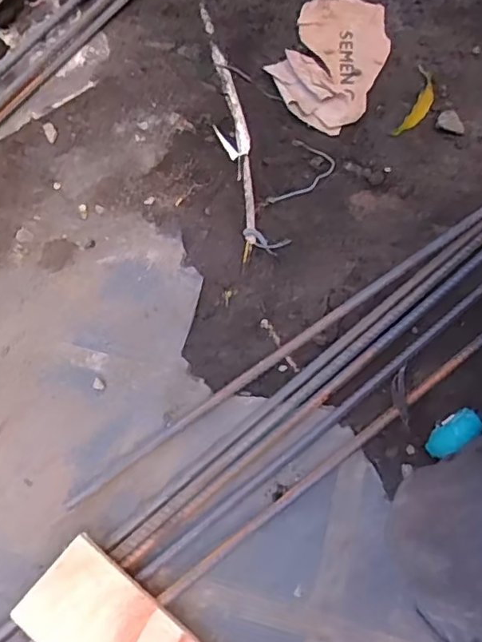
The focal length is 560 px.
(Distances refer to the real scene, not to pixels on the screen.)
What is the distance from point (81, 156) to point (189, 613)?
58.5cm

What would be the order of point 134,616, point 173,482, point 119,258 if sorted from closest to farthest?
1. point 134,616
2. point 173,482
3. point 119,258

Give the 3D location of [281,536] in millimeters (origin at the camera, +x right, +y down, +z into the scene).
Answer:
(48, 249, 668)

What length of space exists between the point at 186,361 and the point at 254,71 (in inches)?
16.44

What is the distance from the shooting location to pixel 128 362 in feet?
2.378

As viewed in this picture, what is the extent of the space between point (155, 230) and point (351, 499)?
42.1cm

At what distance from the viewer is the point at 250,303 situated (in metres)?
0.742

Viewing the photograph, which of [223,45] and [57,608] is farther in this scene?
[223,45]

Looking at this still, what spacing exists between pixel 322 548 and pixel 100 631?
0.830 feet

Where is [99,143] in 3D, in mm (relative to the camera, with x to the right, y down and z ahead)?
(-192, -243, 758)

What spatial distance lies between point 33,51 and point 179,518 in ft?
2.132

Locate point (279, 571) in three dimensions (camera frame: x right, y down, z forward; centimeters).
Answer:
(4.6, 28.5, 65.7)

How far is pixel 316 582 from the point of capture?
2.134ft

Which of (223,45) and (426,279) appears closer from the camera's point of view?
(426,279)

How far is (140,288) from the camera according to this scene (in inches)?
28.99

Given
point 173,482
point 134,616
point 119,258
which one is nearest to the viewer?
point 134,616

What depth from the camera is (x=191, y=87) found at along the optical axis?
2.459ft

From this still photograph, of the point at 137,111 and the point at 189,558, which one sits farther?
the point at 137,111

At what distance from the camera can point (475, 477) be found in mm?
335

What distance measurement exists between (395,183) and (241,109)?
9.27 inches

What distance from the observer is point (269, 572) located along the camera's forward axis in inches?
25.84

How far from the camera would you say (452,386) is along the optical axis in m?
0.699

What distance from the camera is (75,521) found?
695 millimetres
